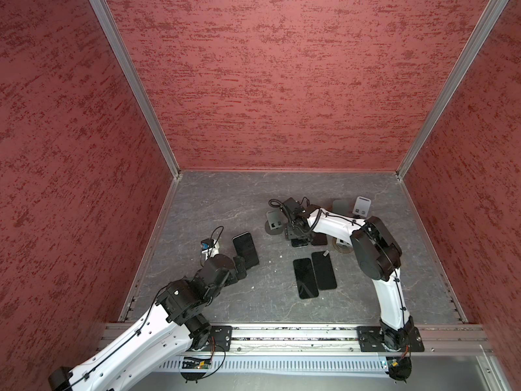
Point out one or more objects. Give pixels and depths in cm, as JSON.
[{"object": "black phone", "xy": [324, 268], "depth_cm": 90.3}]
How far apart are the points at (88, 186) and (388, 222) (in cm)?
111.9
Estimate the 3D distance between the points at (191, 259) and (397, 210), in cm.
92.1
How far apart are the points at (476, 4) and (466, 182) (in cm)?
55.9
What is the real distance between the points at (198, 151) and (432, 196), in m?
1.101
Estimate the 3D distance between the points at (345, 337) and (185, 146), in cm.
104.5
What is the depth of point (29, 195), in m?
0.531
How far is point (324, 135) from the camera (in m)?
1.086
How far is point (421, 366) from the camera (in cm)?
72.4
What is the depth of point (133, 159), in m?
0.914
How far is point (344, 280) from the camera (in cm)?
88.1
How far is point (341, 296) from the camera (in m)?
0.843
